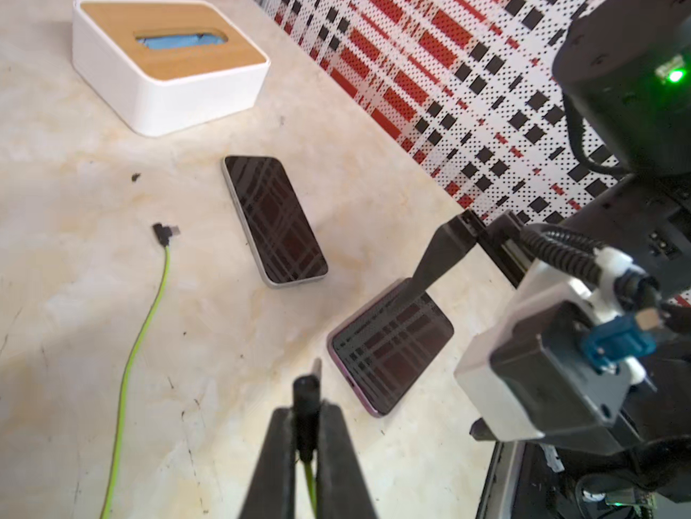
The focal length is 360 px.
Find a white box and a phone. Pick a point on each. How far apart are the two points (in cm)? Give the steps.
White box: pixel (168, 102), depth ~ 33.9 cm
Phone: pixel (278, 231), depth ~ 35.2 cm
Offset in the image plane ~ 15.4 cm
Depth offset = 35.2 - 33.9 = 1.3 cm
Distance = sqrt(offset in the image plane**2 + depth offset**2) = sqrt(15.4**2 + 1.3**2) = 15.5 cm
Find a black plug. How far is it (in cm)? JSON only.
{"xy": [165, 231], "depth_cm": 29.8}
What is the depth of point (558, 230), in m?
0.168
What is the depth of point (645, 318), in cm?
11.2
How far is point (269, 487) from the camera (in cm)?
6.7
